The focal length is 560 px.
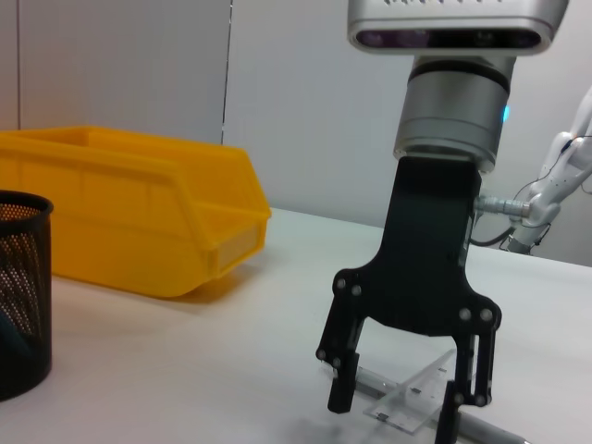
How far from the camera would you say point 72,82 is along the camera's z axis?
0.567 metres

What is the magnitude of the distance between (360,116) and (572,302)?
38.4 cm

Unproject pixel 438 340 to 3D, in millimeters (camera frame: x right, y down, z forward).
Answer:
(119, 93, 453)

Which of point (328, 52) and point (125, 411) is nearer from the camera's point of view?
point (125, 411)

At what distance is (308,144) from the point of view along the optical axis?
845mm

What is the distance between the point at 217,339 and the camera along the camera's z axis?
0.413m

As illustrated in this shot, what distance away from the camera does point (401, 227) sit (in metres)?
0.282

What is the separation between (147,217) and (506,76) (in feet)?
0.940

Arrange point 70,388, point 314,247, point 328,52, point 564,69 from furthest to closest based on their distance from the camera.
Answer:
point 564,69 > point 328,52 > point 314,247 > point 70,388

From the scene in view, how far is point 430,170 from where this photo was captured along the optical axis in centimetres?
28.0

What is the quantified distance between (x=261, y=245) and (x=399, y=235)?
278mm

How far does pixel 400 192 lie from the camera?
28.4 centimetres

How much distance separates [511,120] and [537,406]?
2.021 metres

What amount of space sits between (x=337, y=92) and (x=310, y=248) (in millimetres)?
271

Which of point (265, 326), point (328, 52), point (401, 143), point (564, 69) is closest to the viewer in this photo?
point (401, 143)

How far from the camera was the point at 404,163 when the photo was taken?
28.6 cm

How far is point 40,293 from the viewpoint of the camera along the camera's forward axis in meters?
0.324

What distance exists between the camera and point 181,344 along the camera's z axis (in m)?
0.400

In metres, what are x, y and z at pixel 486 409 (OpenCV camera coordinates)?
(0.124, 0.117, 0.359)

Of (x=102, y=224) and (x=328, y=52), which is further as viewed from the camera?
(x=328, y=52)

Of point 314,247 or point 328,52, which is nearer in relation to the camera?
point 314,247

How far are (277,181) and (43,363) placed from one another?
56.9 centimetres

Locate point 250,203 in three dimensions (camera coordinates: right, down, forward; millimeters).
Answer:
(-39, -20, 549)
